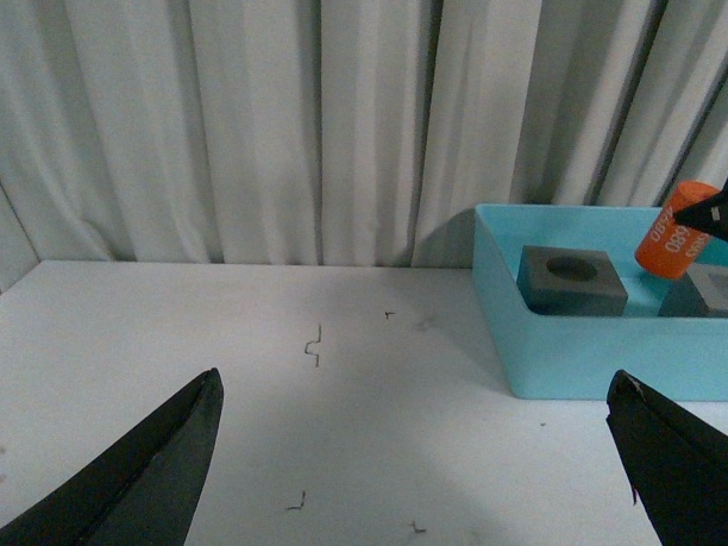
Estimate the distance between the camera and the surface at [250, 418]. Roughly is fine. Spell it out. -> forty-three centimetres
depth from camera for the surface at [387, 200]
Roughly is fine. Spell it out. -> sixty centimetres
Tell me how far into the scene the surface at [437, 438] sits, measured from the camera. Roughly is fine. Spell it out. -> forty-one centimetres
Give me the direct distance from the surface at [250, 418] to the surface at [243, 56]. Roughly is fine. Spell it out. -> thirty-seven centimetres
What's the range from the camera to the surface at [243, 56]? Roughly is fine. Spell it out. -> fifty centimetres
